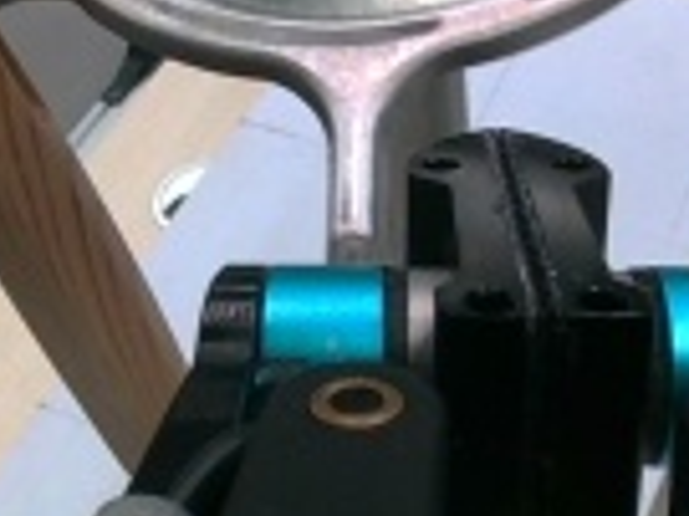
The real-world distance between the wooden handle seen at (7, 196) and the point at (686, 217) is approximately 48.3 centimeters.
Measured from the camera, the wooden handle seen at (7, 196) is 13.9 centimeters away.
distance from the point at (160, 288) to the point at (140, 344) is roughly 41.7 centimeters
